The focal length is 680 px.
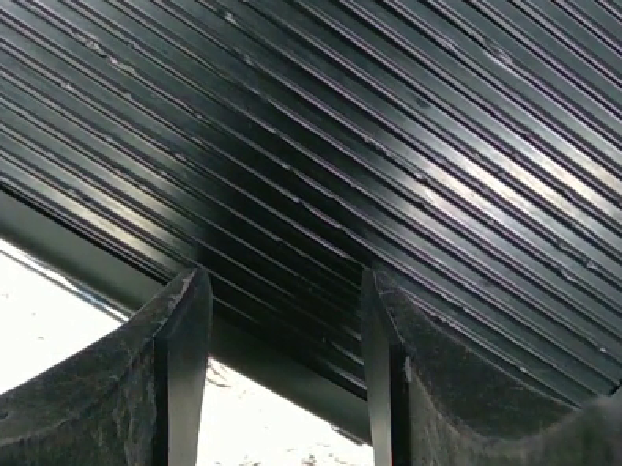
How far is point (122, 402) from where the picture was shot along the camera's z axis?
3.24 inches

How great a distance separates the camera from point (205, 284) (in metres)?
0.147

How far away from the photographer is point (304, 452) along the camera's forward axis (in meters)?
0.252

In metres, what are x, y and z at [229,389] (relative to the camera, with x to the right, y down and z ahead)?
(-0.029, 0.054, 0.241)

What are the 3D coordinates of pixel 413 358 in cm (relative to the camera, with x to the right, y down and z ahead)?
(1.4, 1.7, 9.5)

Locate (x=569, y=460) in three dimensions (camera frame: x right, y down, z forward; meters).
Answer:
(0.015, 0.013, 0.040)

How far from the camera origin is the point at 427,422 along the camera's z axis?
7.2 centimetres

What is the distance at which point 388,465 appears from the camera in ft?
0.330

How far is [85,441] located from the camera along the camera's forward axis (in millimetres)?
68

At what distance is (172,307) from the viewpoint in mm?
119

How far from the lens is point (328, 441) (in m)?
0.251

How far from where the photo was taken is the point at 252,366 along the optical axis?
9.50 inches
